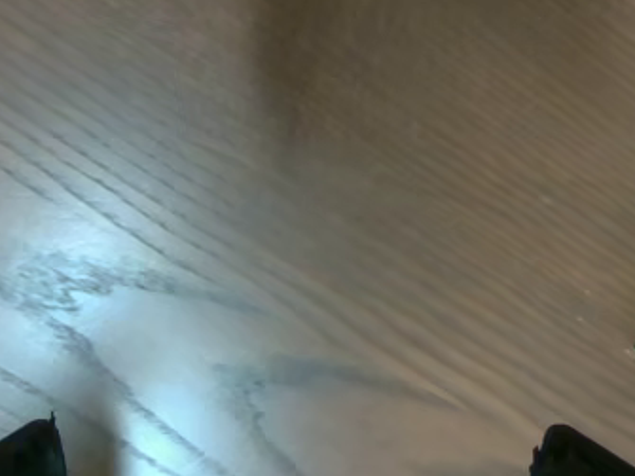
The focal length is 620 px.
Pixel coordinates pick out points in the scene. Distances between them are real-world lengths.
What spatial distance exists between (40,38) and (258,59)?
8.0 cm

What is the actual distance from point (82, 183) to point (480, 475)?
0.22m

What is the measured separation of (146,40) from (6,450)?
0.18 metres

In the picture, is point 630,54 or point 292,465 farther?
point 292,465

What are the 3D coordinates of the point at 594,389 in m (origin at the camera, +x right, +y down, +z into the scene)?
(0.129, 0.071, 0.290)

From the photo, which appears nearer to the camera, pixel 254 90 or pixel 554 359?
pixel 254 90

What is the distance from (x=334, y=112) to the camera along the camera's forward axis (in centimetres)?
24.1

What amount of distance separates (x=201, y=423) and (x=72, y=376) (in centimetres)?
5.8

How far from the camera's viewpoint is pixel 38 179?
23.3cm

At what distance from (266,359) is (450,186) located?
106 millimetres

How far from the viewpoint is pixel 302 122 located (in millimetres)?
241

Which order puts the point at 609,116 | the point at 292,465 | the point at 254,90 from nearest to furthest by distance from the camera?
the point at 254,90 → the point at 609,116 → the point at 292,465

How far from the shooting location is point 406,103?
0.24m

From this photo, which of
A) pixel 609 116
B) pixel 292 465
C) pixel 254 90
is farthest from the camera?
pixel 292 465

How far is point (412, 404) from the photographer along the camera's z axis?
0.28 metres

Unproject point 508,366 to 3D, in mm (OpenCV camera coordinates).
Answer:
(86, 58, 281)

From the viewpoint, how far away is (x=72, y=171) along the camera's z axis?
23.4cm

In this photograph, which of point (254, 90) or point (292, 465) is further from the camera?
point (292, 465)

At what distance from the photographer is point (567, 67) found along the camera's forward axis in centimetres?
25.0

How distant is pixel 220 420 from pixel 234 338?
39mm

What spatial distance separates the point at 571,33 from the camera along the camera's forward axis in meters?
0.25

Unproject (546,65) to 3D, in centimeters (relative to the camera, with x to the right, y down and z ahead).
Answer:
(9.2, -6.9, 24.8)

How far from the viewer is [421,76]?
24.3 cm
